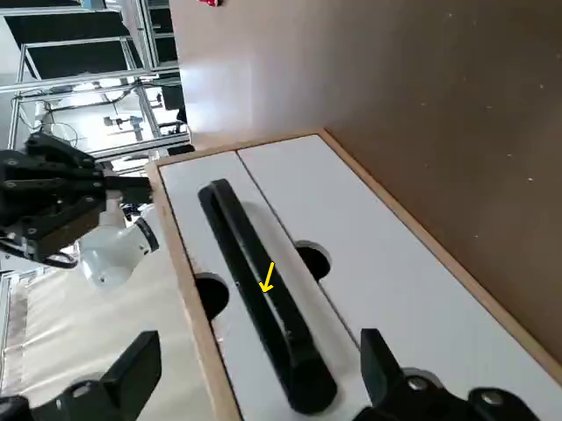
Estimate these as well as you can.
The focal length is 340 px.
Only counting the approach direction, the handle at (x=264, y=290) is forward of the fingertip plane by 5.3 centimetres.
